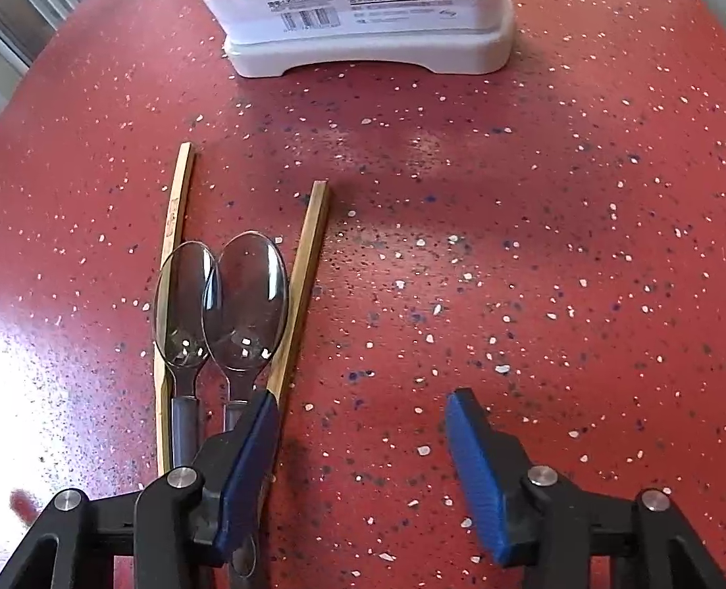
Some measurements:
* **far object the spot at column 307, row 114 vs the spot at column 257, row 357:** The spot at column 307, row 114
* **camera-to-spot at column 49, row 399 distance:** 16 centimeters
* **shallower of the spot at column 495, row 358 and the spot at column 289, row 194:** The spot at column 495, row 358
* **distance from camera to the spot at column 236, row 359:** 14 centimeters
* **the spot at column 591, row 219 range from camera:** 14 centimeters
